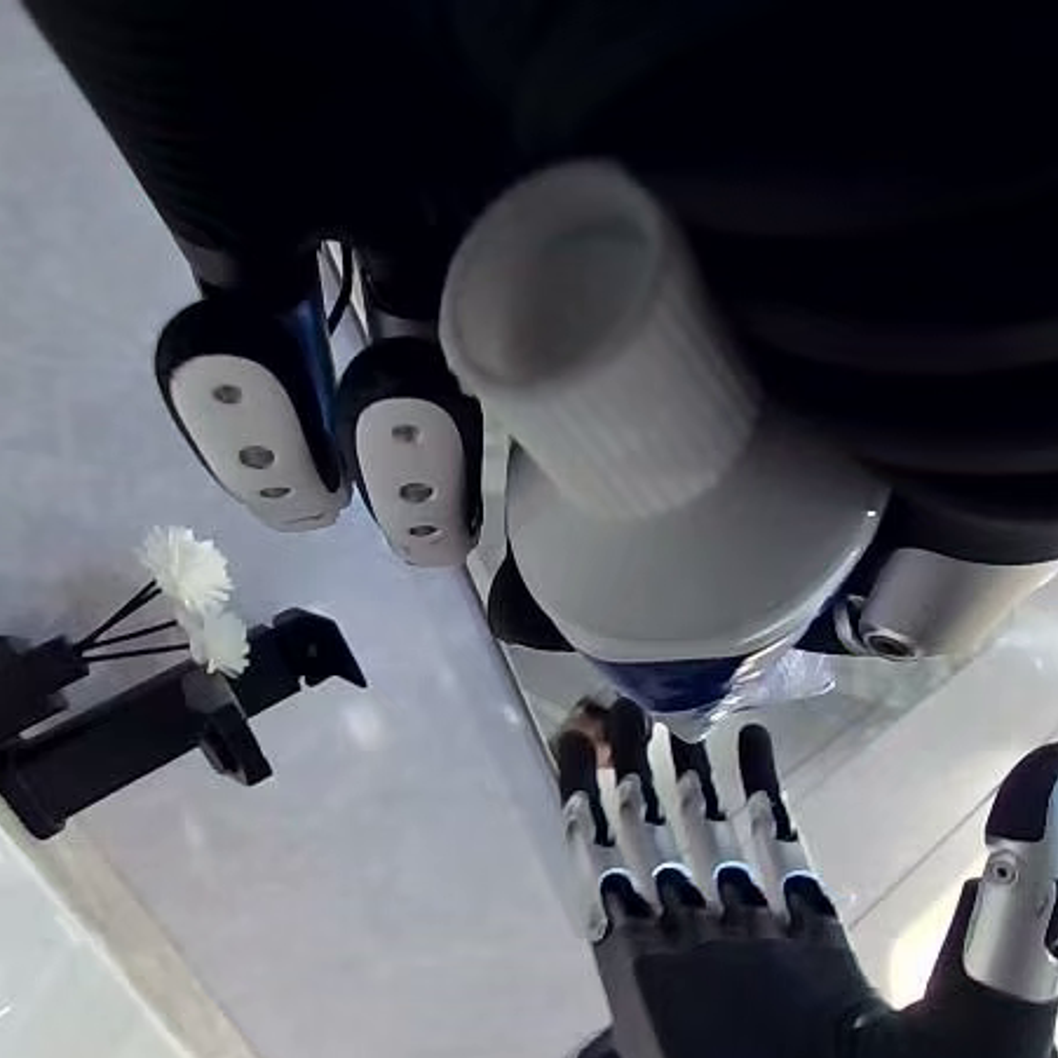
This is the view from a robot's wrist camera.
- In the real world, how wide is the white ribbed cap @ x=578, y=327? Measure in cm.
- Close to 1.9 centimeters.
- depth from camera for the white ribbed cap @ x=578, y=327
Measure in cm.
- The white ribbed cap @ x=578, y=327 sits about 5.4 centimeters away.
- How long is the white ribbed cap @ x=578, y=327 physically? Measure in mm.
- Probably 30 millimeters.
